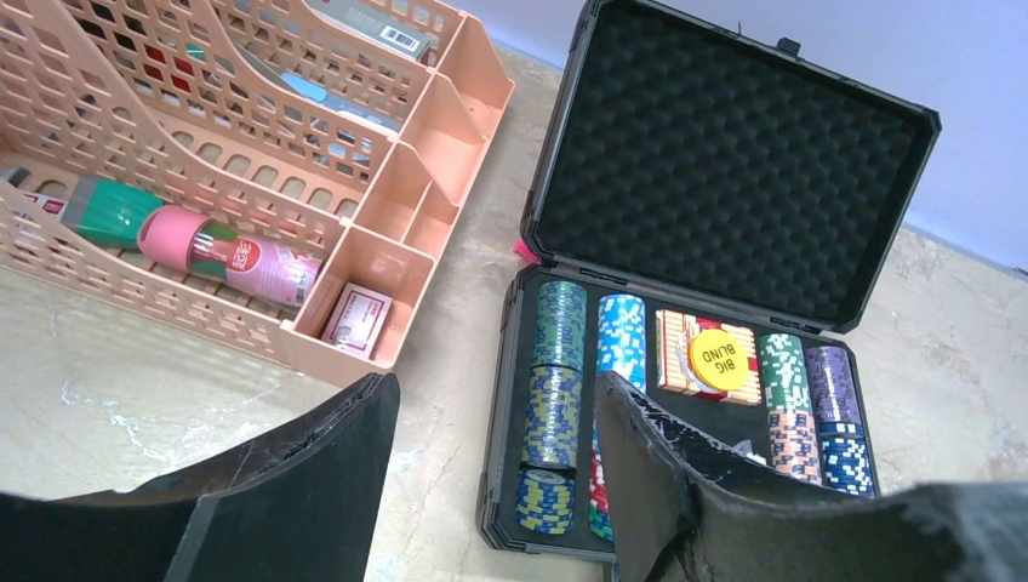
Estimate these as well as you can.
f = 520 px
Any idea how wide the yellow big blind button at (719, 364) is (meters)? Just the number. 0.050
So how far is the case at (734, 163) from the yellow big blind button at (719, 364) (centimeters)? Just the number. 17.6
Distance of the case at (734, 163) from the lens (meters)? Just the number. 0.447
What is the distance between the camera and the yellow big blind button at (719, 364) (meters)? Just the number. 0.402
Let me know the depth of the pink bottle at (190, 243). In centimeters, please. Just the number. 34.9
